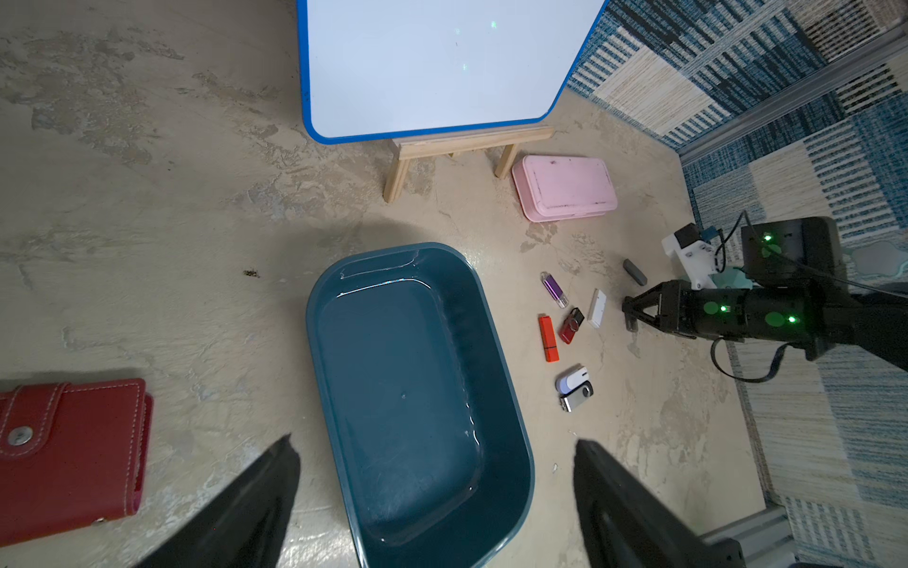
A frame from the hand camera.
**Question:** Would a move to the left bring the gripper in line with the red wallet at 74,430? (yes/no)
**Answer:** Yes

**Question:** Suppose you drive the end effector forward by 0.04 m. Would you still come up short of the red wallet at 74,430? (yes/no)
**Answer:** Yes

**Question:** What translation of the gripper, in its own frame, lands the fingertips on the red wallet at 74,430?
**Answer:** 0.225 m to the left / 0.079 m down / 0.071 m forward

